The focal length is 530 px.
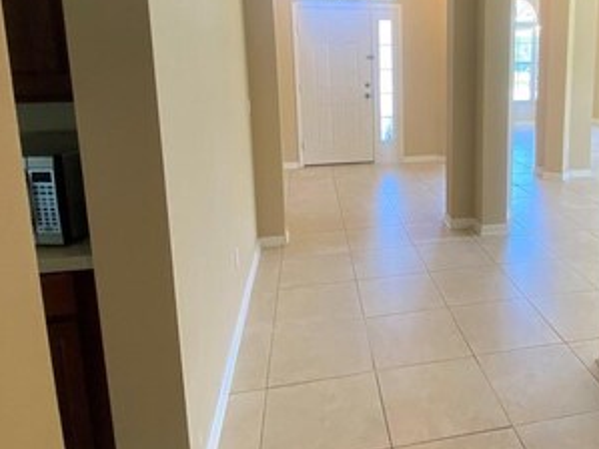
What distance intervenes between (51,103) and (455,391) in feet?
6.45

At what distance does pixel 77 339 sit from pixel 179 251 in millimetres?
435

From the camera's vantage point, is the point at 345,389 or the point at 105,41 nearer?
the point at 105,41

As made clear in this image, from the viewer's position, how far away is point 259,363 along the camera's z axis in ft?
9.40

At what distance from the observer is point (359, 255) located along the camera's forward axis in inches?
158

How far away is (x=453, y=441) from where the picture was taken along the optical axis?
2.16 m

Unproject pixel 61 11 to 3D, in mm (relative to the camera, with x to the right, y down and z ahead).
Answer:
(-717, -680, 1793)

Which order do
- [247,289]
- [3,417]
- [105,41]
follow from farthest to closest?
1. [247,289]
2. [105,41]
3. [3,417]

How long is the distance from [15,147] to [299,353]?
219cm

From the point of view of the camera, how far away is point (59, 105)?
2253 millimetres

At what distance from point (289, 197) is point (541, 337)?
11.0 ft

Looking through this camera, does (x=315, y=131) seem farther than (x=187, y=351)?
Yes

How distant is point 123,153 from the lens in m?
1.65

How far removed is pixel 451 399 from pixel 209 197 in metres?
1.36

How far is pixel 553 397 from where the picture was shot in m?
2.29

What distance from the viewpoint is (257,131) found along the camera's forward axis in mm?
4073

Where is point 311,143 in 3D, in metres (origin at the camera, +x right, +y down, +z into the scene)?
(0.19, -1.04, 6.73)

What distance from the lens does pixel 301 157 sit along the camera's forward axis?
679 centimetres

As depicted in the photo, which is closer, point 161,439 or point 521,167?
point 161,439

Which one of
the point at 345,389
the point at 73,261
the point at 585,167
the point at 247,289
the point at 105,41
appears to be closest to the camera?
the point at 105,41

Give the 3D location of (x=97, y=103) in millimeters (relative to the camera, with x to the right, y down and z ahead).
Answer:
(-533, -350, 1606)

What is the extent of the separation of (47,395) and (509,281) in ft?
9.68

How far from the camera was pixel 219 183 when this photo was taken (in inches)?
105
